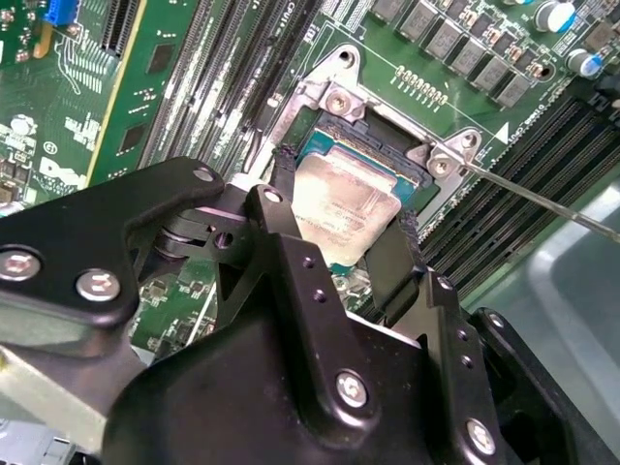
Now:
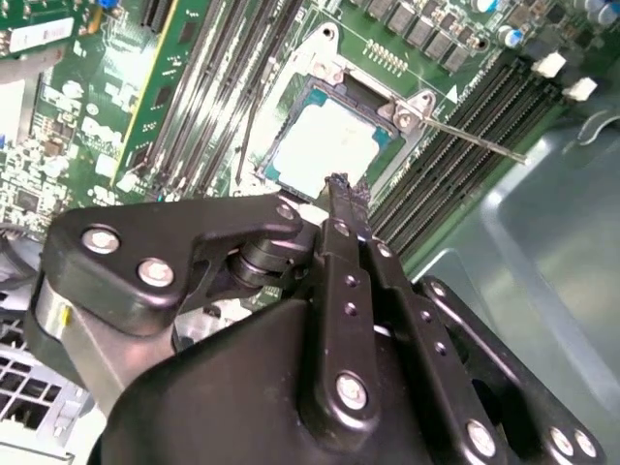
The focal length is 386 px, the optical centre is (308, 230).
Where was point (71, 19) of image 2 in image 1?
[2, 42]
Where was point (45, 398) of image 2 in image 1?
out of view
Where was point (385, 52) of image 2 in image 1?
[419, 82]
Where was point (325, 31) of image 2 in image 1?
[343, 55]
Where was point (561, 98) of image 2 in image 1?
out of view
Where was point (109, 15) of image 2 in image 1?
[65, 34]
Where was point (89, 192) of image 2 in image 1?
hidden
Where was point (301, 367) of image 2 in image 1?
on the gripper
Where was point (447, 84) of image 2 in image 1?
[496, 121]
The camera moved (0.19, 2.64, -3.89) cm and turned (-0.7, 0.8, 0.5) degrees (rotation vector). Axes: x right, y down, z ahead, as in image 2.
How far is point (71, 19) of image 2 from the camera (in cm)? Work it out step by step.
In image 1: (2, 42)
Lens distortion: small
With the camera's turn undone = (2, 42) rotated by (0.7, -0.8, -0.5) degrees = (-10, 37)
Disparity in x = -10 - 71 = -81 px
Pixels from centre = -10 - 308 = -318 px
Depth = (focal length * move right - pixels from centre * move ahead) / disparity = (386 * 0.19 - (-318) * (-3.89)) / (-81) = (73.34 - 1237.02) / (-81) = -1163.68 / (-81) = 14.4 cm
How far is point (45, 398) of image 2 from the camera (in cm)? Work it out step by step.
In image 1: out of view, so can't triangulate
Depth by eye ~ 23.3 cm
